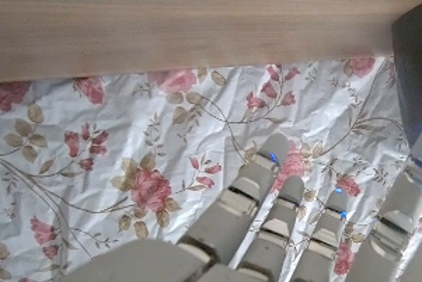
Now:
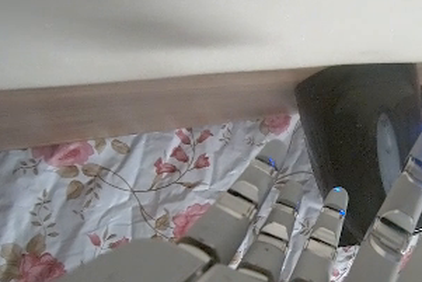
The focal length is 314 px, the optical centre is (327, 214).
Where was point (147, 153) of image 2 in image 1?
[241, 87]
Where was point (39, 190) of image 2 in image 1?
[152, 112]
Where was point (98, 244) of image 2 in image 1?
[197, 167]
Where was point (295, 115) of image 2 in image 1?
[380, 57]
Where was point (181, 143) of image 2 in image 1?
[271, 79]
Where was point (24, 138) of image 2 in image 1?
[142, 61]
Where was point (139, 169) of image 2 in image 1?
[233, 101]
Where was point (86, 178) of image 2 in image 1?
[189, 106]
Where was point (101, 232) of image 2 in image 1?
[200, 156]
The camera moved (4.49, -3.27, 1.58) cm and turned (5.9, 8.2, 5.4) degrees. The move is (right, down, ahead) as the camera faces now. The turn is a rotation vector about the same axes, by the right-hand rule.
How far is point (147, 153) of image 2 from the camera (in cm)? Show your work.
Same point in image 1: (241, 87)
Lens distortion: small, but non-square pixels can throw off triangulation
Depth: about 44.5 cm
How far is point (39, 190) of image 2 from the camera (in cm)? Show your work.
Same point in image 1: (152, 112)
Lens distortion: small, but non-square pixels can throw off triangulation
Depth: about 39.4 cm
